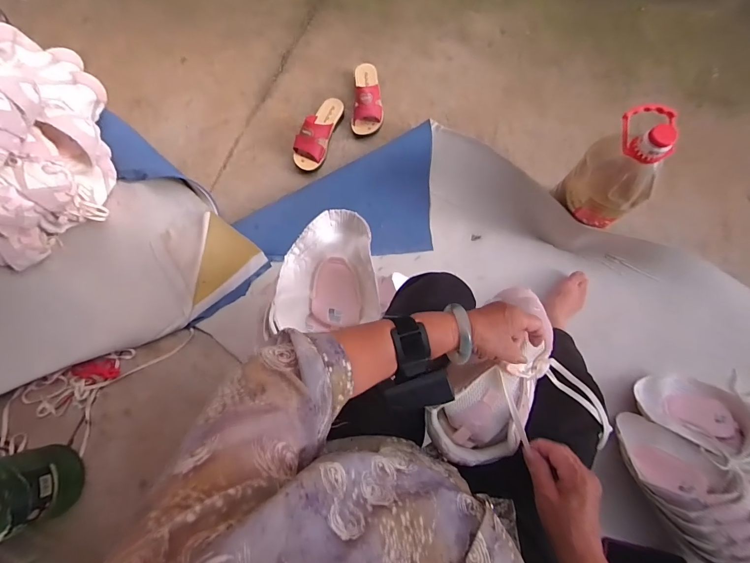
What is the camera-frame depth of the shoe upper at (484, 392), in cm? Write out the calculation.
Opposite edges: (536, 296), (452, 462)
True size across the line of sight ≈ 25.9 cm
Size in pixels = sqrt((536 - 452)^2 + (462 - 296)^2) = 186 px
Focal length ≈ 360 px
Depth = focal length * true size / size in pixels = 360 * 25.9 / 186 = 50.1 cm
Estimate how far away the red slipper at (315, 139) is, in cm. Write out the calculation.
Opposite edges: (332, 97), (303, 171)
True size across the line of sight ≈ 22.1 cm
Size in pixels = sqrt((332 - 303)^2 + (171 - 97)^2) = 79 px
Depth = focal length * true size / size in pixels = 360 * 22.1 / 79 = 100.7 cm
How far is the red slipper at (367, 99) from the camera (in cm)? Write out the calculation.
Opposite edges: (369, 63), (364, 136)
True size across the line of sight ≈ 21.1 cm
Size in pixels = sqrt((369 - 364)^2 + (136 - 63)^2) = 73 px
Depth = focal length * true size / size in pixels = 360 * 21.1 / 73 = 104.1 cm
